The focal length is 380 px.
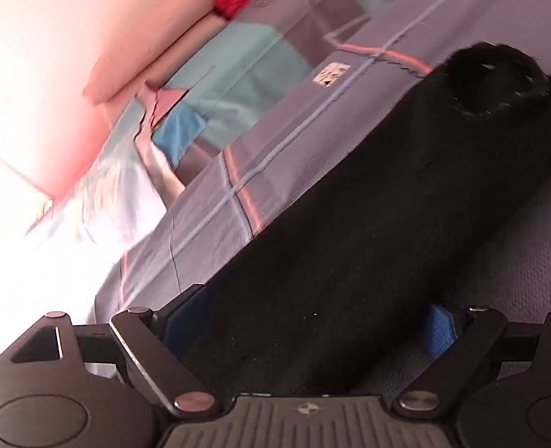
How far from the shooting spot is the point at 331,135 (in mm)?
236

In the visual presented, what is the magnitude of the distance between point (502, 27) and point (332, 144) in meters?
0.131

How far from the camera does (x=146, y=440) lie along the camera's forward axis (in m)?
0.049

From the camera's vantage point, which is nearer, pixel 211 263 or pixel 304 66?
pixel 211 263

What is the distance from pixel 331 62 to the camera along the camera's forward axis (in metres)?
0.307

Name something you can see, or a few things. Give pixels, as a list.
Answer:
- pants (380,234)

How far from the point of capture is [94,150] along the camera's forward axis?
1315 millimetres

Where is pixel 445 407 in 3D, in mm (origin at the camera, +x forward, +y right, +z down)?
(55, 28, 32)

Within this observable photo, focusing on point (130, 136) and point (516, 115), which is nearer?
point (516, 115)

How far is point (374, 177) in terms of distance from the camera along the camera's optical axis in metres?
0.170

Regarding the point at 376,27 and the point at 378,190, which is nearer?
the point at 378,190

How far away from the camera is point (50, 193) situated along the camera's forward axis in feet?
4.491

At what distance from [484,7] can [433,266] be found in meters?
0.192

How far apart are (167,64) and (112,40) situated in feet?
1.157

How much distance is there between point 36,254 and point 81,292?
0.217m

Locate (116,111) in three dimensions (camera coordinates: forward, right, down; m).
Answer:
(1.033, -0.477, -0.322)

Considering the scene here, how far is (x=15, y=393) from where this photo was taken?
5.3 centimetres

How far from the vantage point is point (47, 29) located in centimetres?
103.5
